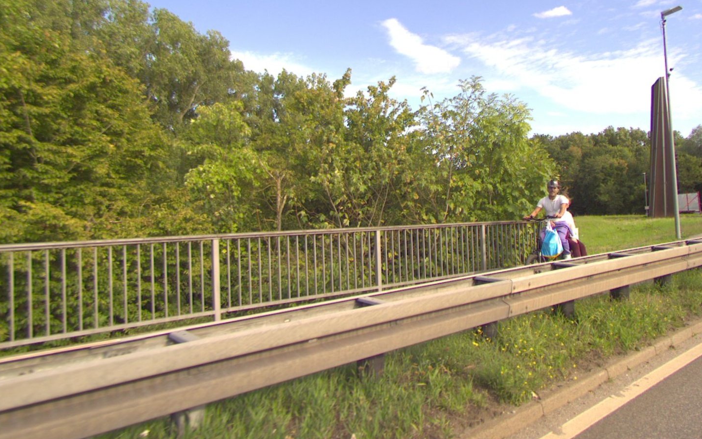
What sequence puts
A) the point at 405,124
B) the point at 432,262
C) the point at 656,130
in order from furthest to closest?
the point at 656,130
the point at 405,124
the point at 432,262

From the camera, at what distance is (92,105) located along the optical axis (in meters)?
11.0

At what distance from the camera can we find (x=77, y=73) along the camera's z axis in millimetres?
10748

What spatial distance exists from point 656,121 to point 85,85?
158 feet

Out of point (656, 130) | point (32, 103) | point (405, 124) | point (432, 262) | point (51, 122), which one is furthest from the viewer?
point (656, 130)

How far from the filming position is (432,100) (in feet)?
29.0

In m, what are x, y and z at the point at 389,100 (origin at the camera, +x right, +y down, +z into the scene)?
(1.08, -3.15, 13.22)

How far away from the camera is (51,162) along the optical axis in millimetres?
9366

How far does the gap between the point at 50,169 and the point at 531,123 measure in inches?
391

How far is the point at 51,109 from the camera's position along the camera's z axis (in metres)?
8.92

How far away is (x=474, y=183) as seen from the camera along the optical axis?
9.38 metres

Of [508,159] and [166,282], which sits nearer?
[508,159]

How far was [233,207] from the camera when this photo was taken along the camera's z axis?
13.5 m

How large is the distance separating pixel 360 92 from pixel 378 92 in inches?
75.3

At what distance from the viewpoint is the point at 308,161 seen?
43.7ft

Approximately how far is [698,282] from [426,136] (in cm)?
528

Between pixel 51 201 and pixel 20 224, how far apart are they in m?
2.04

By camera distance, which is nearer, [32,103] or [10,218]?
[10,218]

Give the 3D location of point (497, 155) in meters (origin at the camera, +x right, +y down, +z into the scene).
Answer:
(2.89, -1.21, 9.43)

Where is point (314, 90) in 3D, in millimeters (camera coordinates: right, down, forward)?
(-1052, -3580, 13793)

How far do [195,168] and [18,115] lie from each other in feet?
13.3

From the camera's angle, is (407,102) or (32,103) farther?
(407,102)

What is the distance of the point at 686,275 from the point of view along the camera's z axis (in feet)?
22.5
